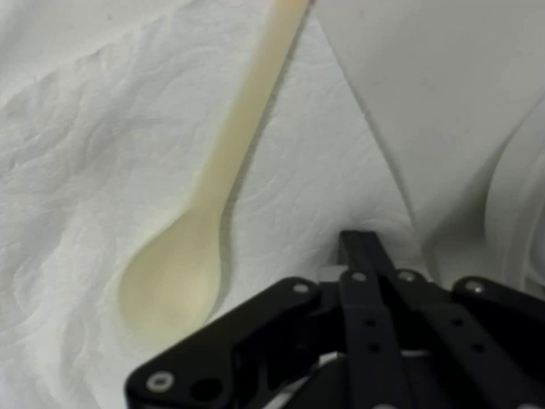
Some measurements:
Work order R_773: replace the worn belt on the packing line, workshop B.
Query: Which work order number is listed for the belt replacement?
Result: R_773
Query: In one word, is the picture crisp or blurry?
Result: Blurry
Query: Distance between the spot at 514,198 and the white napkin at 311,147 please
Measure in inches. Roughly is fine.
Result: 3 in
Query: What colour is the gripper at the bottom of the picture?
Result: Black
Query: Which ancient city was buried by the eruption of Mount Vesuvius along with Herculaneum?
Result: Pompeii
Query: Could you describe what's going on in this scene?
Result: A pale, cream-coloured spoon lies on a white paper napkin spread over a light surface. A dark gripper with visible screws reaches in from the bottom, and part of a white, rounded object shows at the right edge.
